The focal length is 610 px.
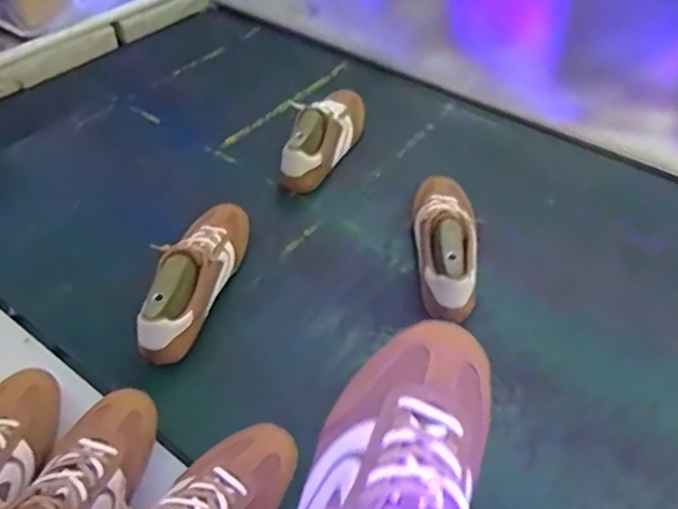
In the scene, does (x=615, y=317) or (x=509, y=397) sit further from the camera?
(x=615, y=317)

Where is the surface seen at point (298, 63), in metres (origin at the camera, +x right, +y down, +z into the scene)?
(-0.091, -0.432, 1.374)

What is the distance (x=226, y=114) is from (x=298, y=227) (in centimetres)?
41.8

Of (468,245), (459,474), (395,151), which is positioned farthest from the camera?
(395,151)

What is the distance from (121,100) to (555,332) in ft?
3.05

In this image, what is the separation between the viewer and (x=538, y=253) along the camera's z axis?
91.2 centimetres

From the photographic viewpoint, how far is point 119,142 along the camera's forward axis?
1106mm

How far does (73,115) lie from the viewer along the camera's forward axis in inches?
46.19

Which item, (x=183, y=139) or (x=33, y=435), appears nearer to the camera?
(x=33, y=435)

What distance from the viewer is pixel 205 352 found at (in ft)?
2.61

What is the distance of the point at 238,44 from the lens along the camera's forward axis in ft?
4.55

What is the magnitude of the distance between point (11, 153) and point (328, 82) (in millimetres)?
616

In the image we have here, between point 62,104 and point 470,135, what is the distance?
2.601 feet

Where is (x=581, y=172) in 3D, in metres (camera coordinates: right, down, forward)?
(0.408, -0.138, 1.012)

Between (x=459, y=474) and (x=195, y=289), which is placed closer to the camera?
(x=459, y=474)

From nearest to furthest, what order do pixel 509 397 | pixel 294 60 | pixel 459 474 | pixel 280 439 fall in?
pixel 459 474 → pixel 280 439 → pixel 509 397 → pixel 294 60

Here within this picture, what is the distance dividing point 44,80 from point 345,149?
25.73 inches

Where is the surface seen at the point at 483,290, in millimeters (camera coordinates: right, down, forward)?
(204, 51, 852)

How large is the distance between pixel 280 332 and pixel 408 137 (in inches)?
20.35

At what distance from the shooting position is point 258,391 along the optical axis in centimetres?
77.3

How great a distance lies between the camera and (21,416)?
633 mm

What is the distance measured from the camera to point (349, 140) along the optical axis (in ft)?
3.53

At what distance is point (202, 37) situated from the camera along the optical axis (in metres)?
1.40
